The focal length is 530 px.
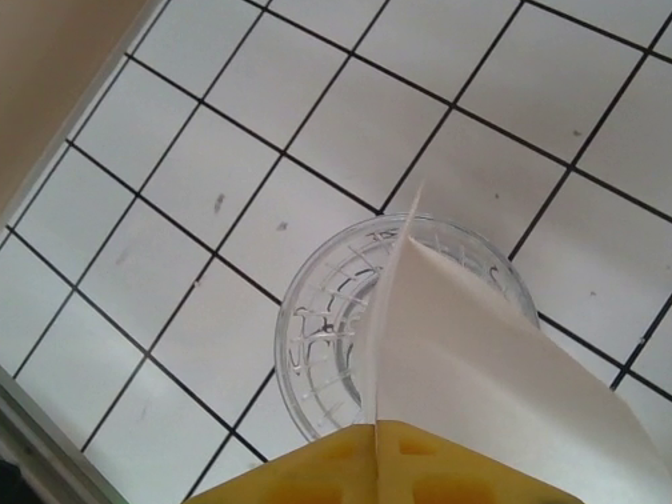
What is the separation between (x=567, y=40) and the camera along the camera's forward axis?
381mm

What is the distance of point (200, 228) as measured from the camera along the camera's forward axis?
17.66 inches

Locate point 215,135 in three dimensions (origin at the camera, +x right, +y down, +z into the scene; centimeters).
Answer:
(-10.4, -10.1, 46.3)

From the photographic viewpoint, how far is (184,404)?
421 millimetres

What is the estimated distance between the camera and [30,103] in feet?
1.709

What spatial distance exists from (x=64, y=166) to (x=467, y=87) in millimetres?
377

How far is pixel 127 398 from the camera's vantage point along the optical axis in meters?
0.439

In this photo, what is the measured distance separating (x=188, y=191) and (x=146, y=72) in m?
0.133

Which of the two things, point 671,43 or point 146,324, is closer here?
point 671,43

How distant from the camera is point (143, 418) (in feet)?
1.411

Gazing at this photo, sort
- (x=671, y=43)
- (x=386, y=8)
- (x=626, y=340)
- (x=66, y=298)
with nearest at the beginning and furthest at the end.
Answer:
(x=626, y=340) → (x=671, y=43) → (x=386, y=8) → (x=66, y=298)

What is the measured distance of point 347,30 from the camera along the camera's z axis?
0.443m

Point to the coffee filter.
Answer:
[471,346]

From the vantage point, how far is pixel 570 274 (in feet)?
1.147

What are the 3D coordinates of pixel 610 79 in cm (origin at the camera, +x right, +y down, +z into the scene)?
(19.6, -12.4, 36.6)

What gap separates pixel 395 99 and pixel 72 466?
15.71 inches

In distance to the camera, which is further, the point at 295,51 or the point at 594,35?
the point at 295,51

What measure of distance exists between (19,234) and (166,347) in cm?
20.1
